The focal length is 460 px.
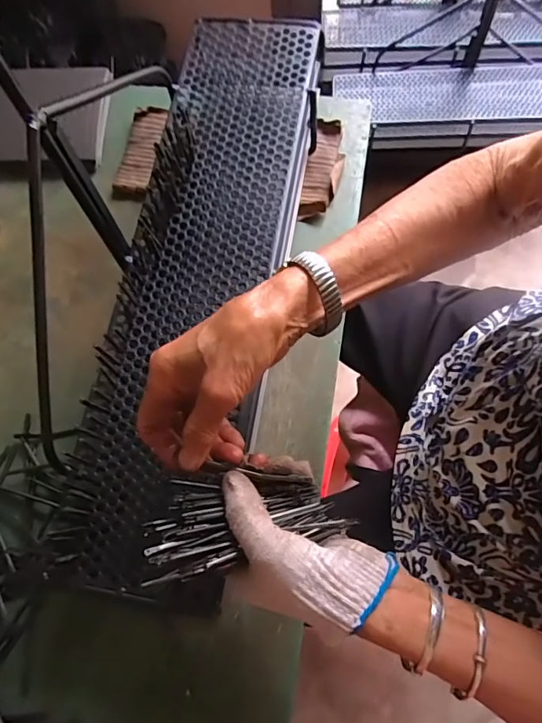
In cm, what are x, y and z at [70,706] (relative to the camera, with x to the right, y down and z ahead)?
(-18.3, 31.6, 37.6)

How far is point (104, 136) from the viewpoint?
632 millimetres

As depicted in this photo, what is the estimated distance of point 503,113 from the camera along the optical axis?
1.090m

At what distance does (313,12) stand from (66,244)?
115.8 centimetres

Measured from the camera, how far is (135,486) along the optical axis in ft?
1.226

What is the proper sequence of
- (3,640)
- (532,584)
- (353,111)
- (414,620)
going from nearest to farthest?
(414,620)
(532,584)
(3,640)
(353,111)

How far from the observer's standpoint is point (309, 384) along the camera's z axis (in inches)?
19.22

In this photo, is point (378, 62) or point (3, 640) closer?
point (3, 640)

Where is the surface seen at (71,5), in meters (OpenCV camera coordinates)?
(-0.453, -0.791, 1.172)

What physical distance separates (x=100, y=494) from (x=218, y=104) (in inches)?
18.31

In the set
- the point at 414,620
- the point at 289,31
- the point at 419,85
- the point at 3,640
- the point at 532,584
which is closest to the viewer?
the point at 414,620

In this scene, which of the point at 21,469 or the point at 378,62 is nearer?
the point at 21,469

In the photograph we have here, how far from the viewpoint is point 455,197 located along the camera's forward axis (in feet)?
1.186

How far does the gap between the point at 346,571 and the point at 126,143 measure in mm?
585

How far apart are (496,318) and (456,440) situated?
0.168 metres

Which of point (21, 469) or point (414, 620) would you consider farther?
point (21, 469)

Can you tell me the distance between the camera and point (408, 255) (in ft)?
1.170

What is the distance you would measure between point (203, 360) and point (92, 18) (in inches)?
47.04

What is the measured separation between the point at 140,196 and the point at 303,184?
202mm

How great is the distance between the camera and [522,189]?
350 mm

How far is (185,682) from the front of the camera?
379 millimetres

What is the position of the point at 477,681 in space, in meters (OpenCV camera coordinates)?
(0.125, 0.194, 0.250)

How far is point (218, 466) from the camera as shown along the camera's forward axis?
0.315m
